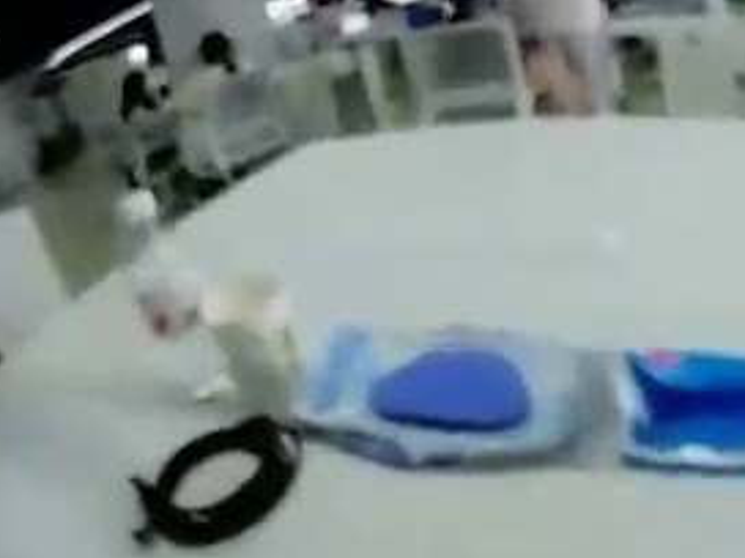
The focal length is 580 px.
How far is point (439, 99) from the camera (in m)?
2.415
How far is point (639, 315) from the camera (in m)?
0.440
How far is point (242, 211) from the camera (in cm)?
91.1
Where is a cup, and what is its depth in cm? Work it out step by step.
Location: (242, 307)
Endpoints: (227, 362), (292, 333)
Apparent span = √((292 − 227)² + (362 − 333)²) = 71 px
True span ≈ 5.4 cm
Distance = focal length × true span ÷ apparent span = 580 × 5.4 ÷ 71 = 44.1 cm
